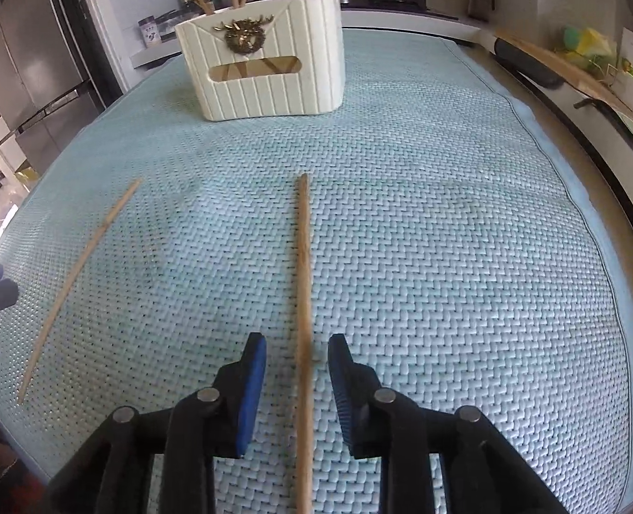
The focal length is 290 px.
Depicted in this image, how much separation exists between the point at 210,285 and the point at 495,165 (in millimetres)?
249

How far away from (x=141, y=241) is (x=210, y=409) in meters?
0.166

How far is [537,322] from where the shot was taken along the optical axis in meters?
0.128

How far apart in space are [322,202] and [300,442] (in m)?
0.146

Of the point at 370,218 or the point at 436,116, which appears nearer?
the point at 370,218

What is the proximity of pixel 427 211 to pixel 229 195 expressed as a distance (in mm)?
141

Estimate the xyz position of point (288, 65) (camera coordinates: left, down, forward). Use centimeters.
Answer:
(2.3, -17.9, 22.0)

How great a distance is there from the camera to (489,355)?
0.122 m

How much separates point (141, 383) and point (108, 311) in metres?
0.059

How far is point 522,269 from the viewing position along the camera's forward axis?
0.149m

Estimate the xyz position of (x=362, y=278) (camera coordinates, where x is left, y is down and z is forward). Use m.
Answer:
(-0.025, 0.011, 0.155)

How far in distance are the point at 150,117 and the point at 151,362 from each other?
36.6 cm

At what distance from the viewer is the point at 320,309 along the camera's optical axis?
14.6 centimetres

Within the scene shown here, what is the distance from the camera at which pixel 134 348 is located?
13.4cm

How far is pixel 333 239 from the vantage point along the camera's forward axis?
17.2 centimetres

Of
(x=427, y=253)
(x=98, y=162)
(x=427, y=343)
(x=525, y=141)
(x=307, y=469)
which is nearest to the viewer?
(x=307, y=469)

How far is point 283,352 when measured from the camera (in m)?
0.133

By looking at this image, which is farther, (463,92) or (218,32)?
(463,92)

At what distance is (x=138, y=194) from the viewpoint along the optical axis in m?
0.219

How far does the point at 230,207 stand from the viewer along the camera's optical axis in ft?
0.631

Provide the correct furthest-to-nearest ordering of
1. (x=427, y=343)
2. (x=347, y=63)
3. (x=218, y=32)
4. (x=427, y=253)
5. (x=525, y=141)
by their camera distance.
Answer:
(x=347, y=63) → (x=525, y=141) → (x=218, y=32) → (x=427, y=253) → (x=427, y=343)

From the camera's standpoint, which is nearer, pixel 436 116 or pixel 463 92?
pixel 436 116

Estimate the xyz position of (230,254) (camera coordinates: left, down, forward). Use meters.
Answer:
(0.053, -0.002, 0.171)
